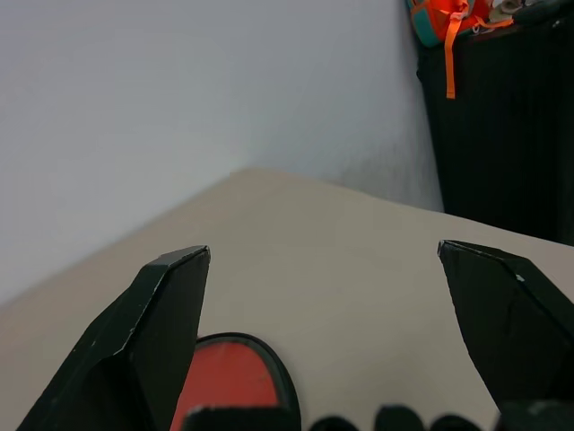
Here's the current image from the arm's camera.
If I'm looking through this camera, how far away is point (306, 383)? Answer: 10.3 inches
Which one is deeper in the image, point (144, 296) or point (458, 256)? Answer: point (458, 256)
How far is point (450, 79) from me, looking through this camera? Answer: 32.6 inches
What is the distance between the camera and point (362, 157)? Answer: 34.6 inches
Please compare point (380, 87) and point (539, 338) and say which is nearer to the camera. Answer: point (539, 338)
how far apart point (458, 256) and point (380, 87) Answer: 33.7 inches
